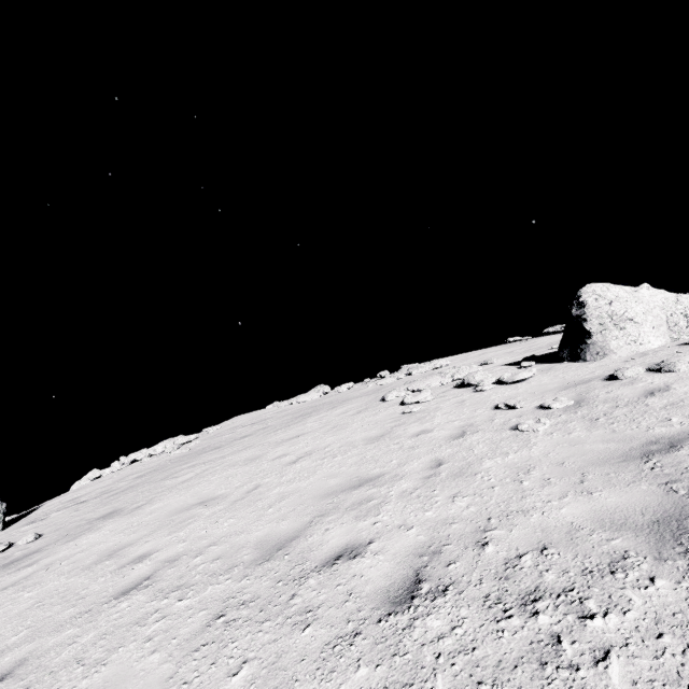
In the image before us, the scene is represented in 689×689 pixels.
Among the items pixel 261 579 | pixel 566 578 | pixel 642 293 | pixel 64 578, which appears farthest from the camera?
pixel 642 293

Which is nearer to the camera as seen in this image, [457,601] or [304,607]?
[457,601]

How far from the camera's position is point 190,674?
2875 mm

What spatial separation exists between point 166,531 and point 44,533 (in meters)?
6.66

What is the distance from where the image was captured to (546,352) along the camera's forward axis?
13.8 m

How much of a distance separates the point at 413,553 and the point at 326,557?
3.53 ft

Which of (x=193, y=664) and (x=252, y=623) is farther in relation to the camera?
(x=252, y=623)

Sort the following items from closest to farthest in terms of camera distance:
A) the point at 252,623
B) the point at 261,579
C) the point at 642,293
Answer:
the point at 252,623
the point at 261,579
the point at 642,293

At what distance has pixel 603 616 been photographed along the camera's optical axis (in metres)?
2.18

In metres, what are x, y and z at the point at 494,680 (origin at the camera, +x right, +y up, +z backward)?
(0.87, -1.96, -2.01)

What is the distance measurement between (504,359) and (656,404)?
1030cm

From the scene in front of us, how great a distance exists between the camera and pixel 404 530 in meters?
4.02

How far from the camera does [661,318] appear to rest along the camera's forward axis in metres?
9.29

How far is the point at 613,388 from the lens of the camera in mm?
6746

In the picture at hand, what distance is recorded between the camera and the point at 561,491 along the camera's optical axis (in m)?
3.76

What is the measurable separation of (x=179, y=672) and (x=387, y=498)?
9.67ft

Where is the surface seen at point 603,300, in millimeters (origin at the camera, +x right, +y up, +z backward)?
(7222, 1216, -9609)

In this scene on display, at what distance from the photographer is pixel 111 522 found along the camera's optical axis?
345 inches

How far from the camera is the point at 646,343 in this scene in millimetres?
9133

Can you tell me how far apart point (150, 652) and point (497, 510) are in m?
3.76

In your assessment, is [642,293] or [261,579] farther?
[642,293]

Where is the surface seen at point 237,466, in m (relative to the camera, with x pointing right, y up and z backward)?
(-3.14, -3.59, -10.11)

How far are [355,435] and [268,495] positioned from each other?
315 centimetres
